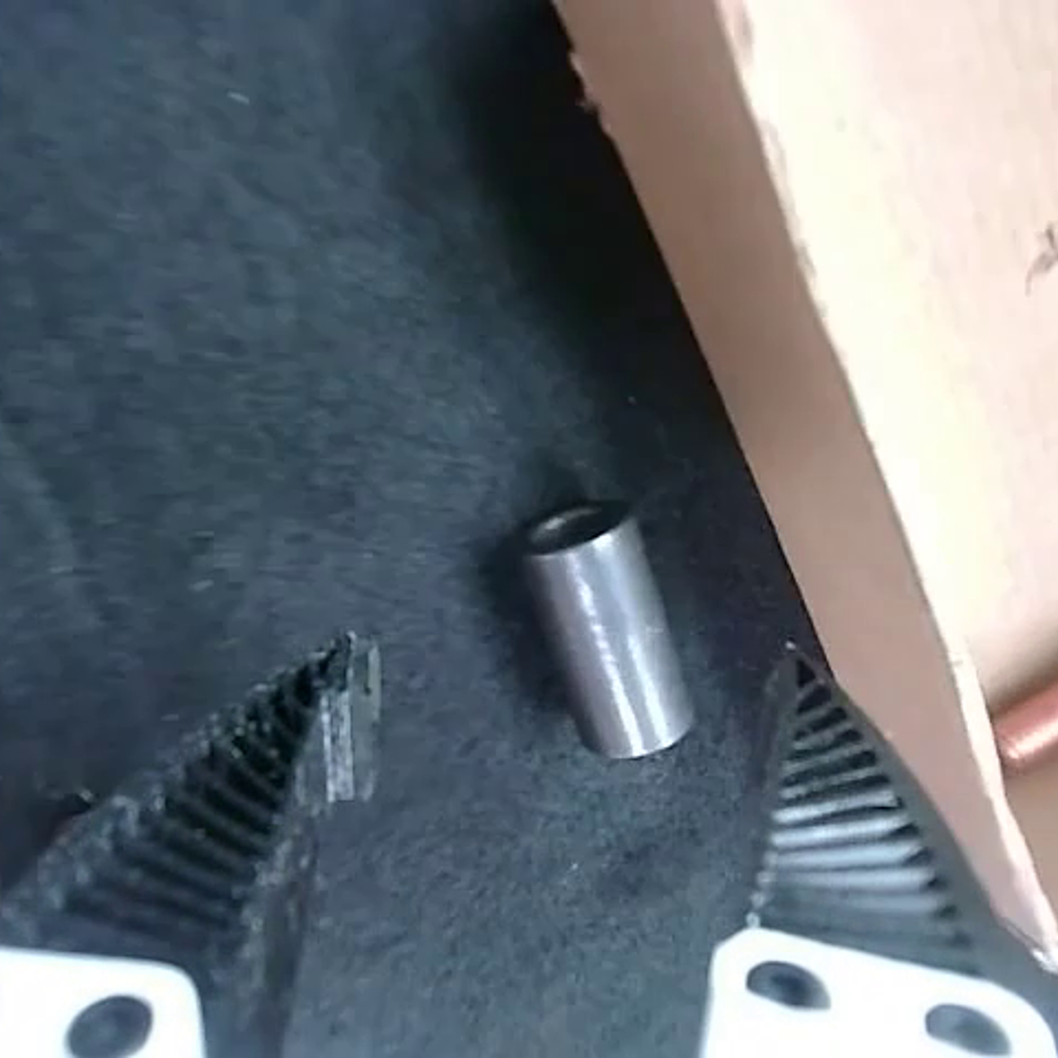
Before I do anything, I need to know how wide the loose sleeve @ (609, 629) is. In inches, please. about 0.8 inches
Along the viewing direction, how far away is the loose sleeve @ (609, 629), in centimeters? about 16.3 centimeters
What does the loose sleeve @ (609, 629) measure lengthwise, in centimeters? about 4.3 centimeters
